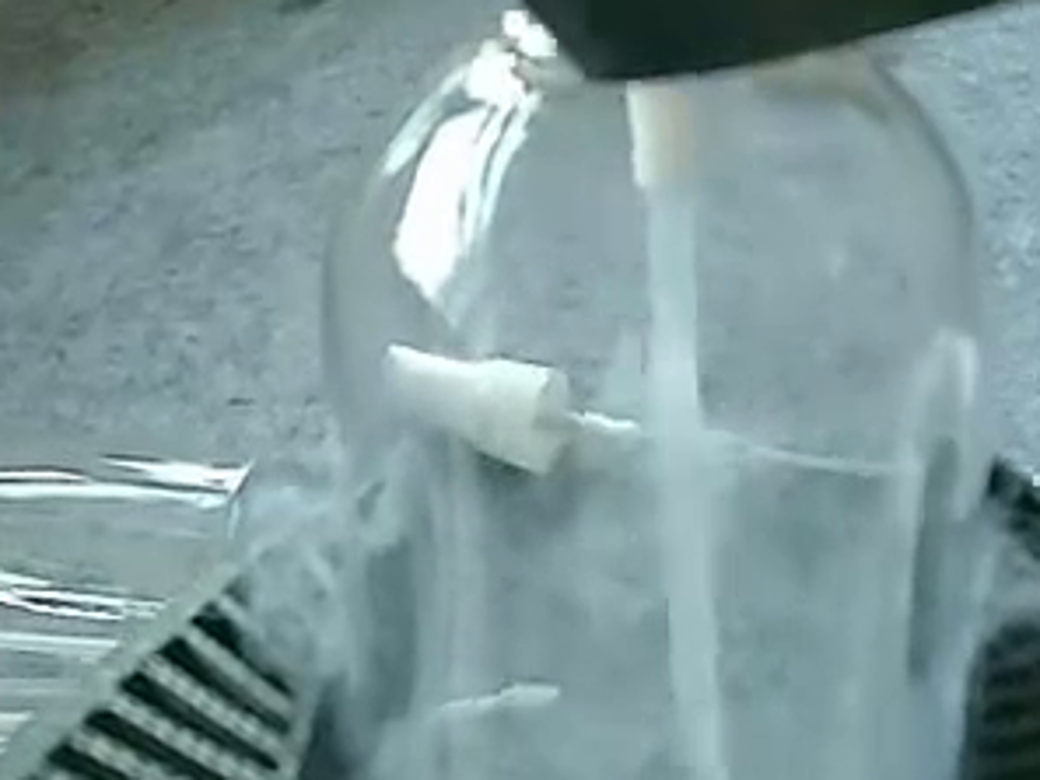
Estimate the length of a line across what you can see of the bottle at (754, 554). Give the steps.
Actual size ≈ 4.2 cm
Endpoints: (359, 569), (985, 546)
Size in the image = sqrt((985 - 359)^2 + (569 - 546)^2) = 626 px
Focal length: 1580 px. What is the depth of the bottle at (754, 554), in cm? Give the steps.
Depth = focal length * actual size / size in the image = 1580 * 4.2 / 626 = 10.6 cm
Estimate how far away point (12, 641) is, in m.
0.291
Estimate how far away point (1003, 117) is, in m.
0.440
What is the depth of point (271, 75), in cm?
48.7
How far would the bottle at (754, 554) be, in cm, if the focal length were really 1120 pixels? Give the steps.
Depth = focal length * actual size / size in the image = 1120 * 4.2 / 626 = 7.5 cm
